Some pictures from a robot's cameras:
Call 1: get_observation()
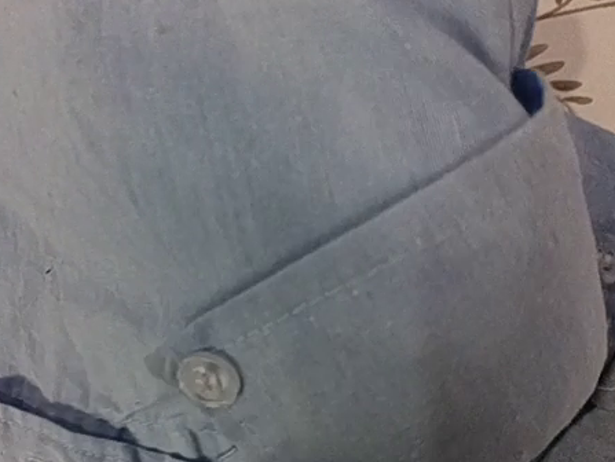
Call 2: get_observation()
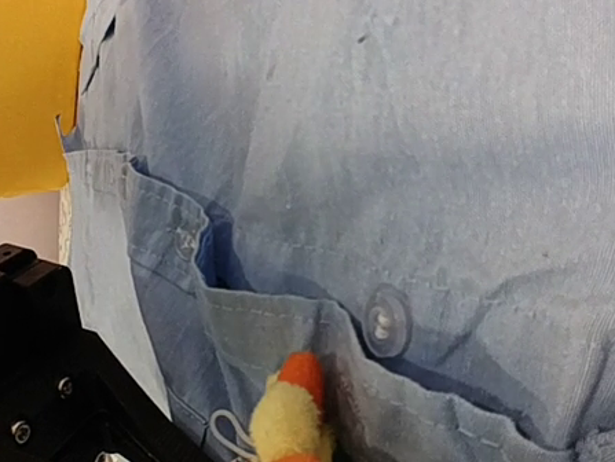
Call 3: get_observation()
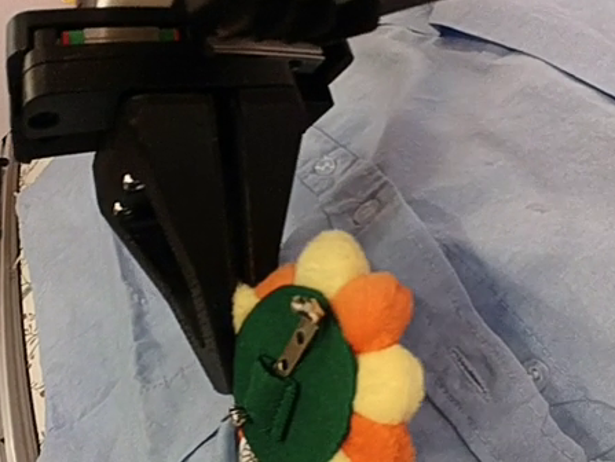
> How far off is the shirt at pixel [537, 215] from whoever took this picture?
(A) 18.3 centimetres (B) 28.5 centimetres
(A) 18.3 centimetres
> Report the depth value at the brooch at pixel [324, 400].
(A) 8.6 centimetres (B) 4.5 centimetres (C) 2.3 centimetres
(A) 8.6 centimetres
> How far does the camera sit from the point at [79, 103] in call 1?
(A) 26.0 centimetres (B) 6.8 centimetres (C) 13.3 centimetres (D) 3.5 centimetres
(C) 13.3 centimetres
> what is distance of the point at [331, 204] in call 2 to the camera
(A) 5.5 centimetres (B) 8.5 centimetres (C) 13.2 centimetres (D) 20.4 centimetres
(B) 8.5 centimetres
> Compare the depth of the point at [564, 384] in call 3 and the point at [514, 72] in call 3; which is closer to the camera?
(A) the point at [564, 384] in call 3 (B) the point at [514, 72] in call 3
(A) the point at [564, 384] in call 3
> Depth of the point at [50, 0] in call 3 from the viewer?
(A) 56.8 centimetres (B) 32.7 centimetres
(A) 56.8 centimetres
